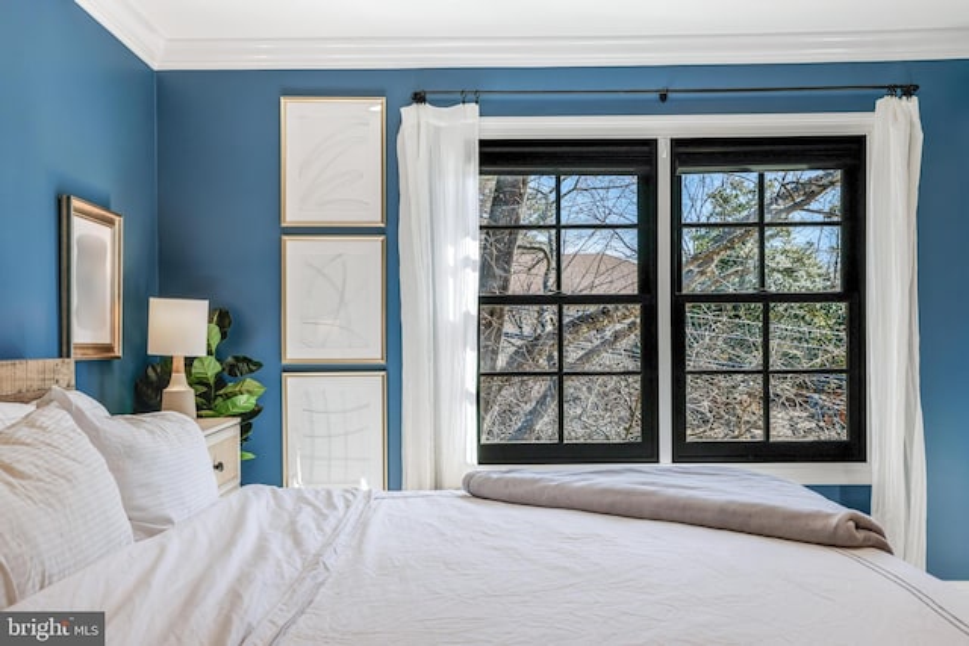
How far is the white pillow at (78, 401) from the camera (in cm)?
185.5
